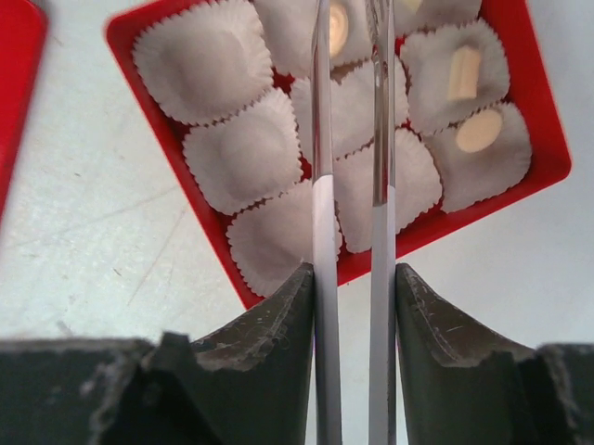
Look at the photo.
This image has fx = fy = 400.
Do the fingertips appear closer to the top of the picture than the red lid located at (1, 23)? no
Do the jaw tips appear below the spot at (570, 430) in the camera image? no
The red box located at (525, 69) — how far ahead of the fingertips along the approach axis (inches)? 7.4 inches
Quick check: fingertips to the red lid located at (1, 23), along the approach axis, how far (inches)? 7.2 inches
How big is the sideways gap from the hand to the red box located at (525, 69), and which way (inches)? 4.9 inches to the right
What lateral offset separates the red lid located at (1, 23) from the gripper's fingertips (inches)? 9.1 inches to the left
